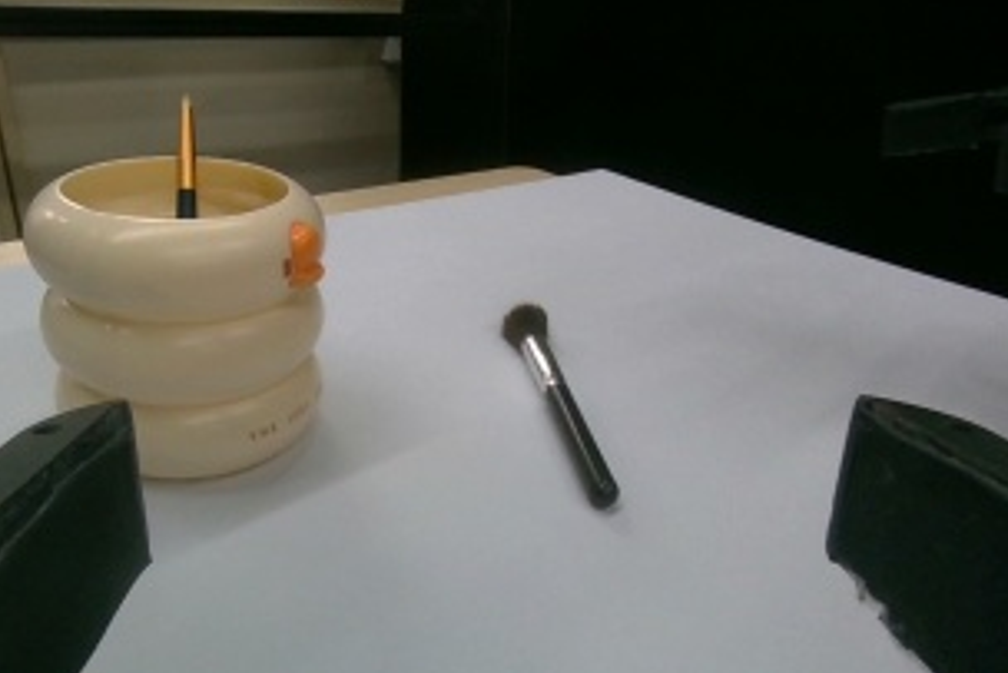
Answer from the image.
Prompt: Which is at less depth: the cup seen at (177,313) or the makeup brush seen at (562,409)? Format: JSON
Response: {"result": "cup"}

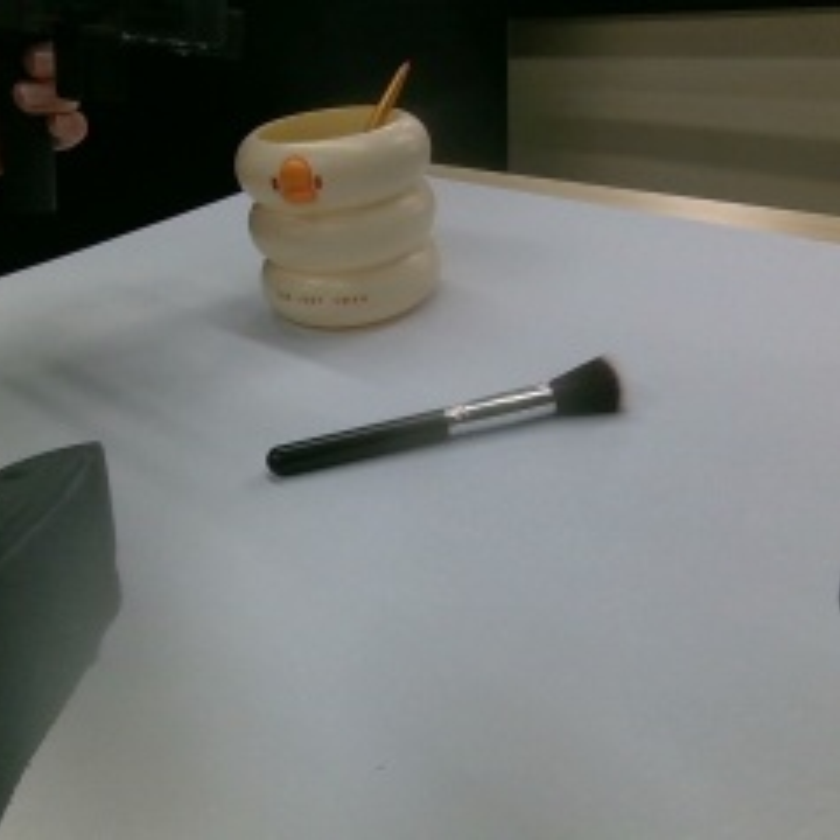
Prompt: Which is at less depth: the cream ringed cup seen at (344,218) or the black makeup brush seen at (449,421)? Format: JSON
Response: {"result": "black makeup brush"}

